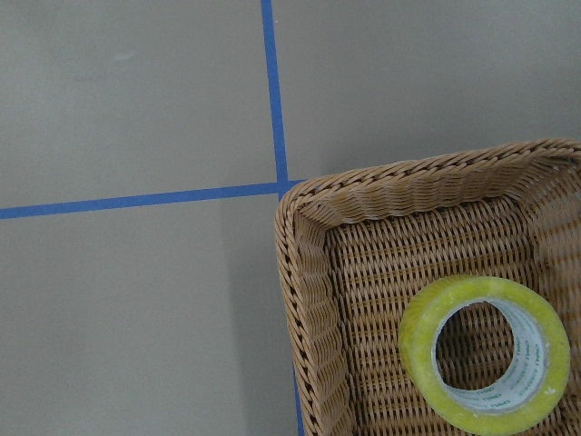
Prompt: I'd like the distance from the camera to the spot at pixel (346,219). Report lengths in metres.
Response: 0.362m

Prompt: Judging from the image, how far is the spot at pixel (73,331) from the spot at pixel (459,360)? Report lengths in metres.
Response: 0.345m

Prompt: What's the camera depth reading for the spot at pixel (371,218)? Report lengths in metres.
Response: 0.367m

Prompt: Estimate the distance that separates the spot at pixel (346,219) and the spot at pixel (341,89). Report lengths in metres.
Response: 0.127m

Prompt: What's the distance to the spot at pixel (73,331) from the camera position? Report lengths in metres.
Response: 0.390m

